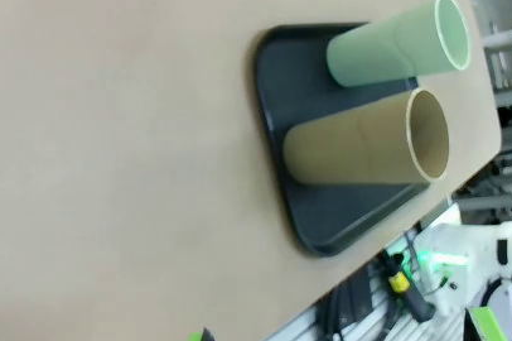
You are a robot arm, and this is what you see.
Looking at the gripper camera image, is the tan cup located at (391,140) narrower than 200 mm? True or false?
Answer:
True.
Relative to the tray located at (296,87), where is the tan cup located at (391,140) along the camera's left/right, up/down and forward/back axes? Measure in millimeters. No need to be exact. Use signs: + is right and up and forward.
Answer:
[86, -64, -130]
